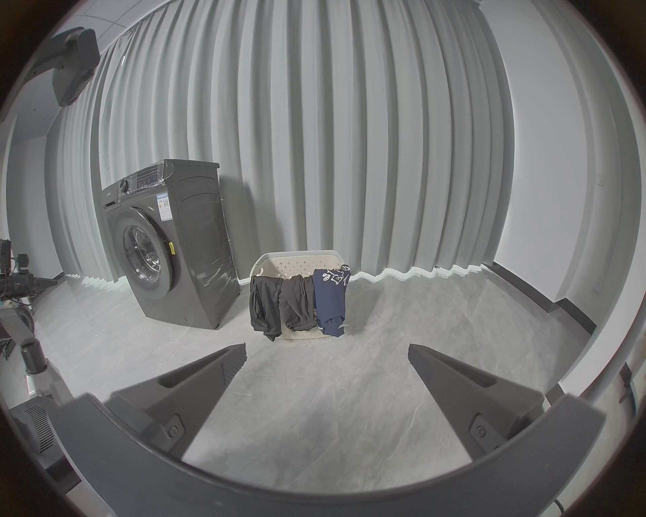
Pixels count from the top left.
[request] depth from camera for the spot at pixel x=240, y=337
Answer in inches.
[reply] 31.0 inches or so.
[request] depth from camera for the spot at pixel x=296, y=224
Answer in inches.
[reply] 43.5 inches or so.
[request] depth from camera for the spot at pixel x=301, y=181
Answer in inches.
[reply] 41.0 inches or so.
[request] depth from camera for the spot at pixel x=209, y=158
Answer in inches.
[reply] 37.1 inches or so.
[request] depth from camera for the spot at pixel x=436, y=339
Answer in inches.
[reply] 28.5 inches or so.
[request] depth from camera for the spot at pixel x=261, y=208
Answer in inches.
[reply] 41.9 inches or so.
